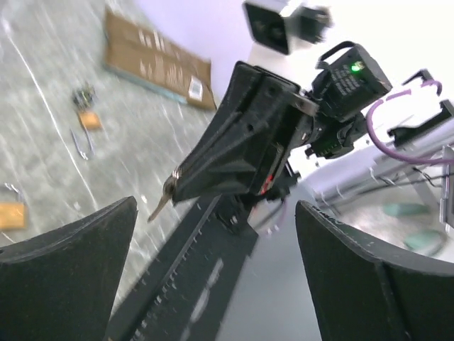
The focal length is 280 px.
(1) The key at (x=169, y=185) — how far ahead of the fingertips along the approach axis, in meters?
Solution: 0.044 meters.
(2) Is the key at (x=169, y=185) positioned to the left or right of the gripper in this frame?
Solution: Left.
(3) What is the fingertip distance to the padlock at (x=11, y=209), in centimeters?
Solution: 30.9 centimeters.
